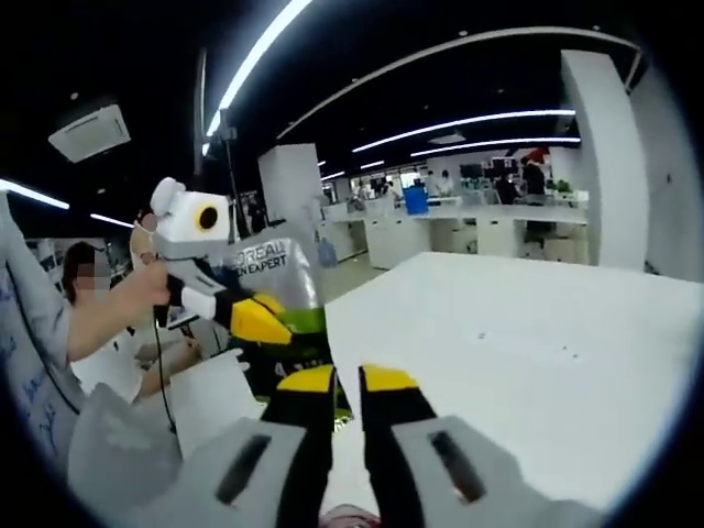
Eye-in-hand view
### In terms of distance from the camera, by what margin does point (348, 218) exceed point (205, 404)? [centimetres] Leave out the unit.
308

### Where along the depth axis is point (506, 266), counting from the camera? [centimetres] Leave out the unit.
73

### Point (392, 143) is how far from the camera? [centimetres] Leave out the unit.
494

